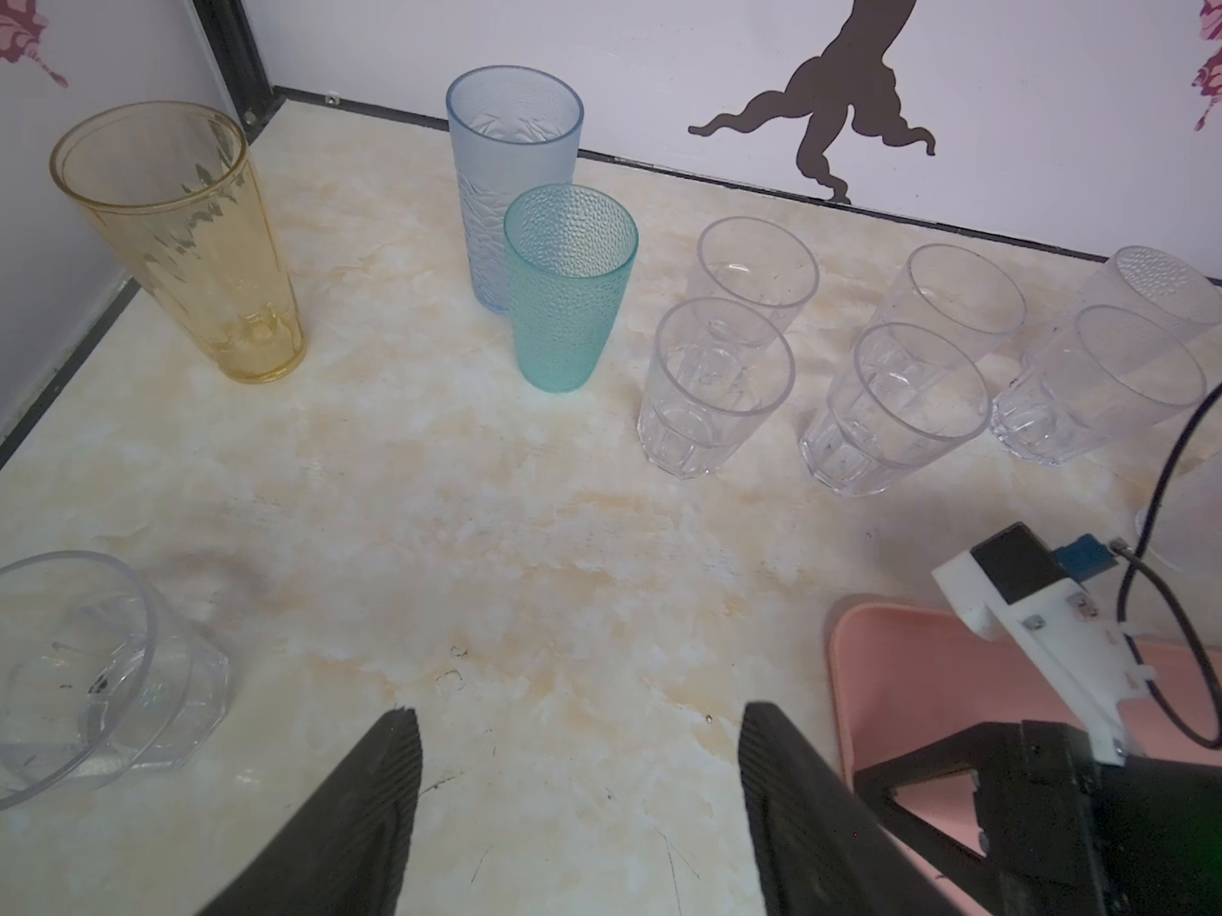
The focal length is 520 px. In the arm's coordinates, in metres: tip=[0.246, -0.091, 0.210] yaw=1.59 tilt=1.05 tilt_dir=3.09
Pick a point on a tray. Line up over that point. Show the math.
Tray: at (894, 668)
Going straight down, the gripper lands at: (526, 784)
Gap right in the image ≈ 0.217 m
Gap up in the image ≈ 0.053 m
Image right, in the arm's axes = (cos(yaw), sin(yaw)) = (cos(1.59), sin(1.59)) = (-0.019, 1.000)
Image up, in the arm's axes = (-sin(yaw), cos(yaw)) = (-1.000, -0.019)
Move = gap right × image right + gap up × image up = 0.217 × (-0.019, 1.000) + 0.053 × (-1.000, -0.019) = (-0.057, 0.216) m
Goal = tip + move = (0.246, -0.091) + (-0.057, 0.216) = (0.189, 0.125) m
Distance to move = √((-0.057)² + 0.216²) = 0.223 m
Lined up to begin with (within 0.02 m)? 0.223 ≥ 0.02, so no
